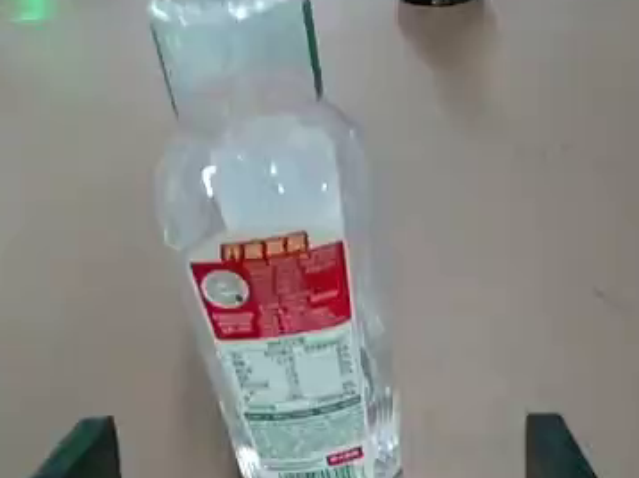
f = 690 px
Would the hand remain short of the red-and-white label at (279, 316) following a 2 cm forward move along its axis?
yep

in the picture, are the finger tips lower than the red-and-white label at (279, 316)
yep

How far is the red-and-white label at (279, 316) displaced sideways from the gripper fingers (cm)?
left 1.6 cm

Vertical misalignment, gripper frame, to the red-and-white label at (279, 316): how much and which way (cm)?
up 1.1 cm

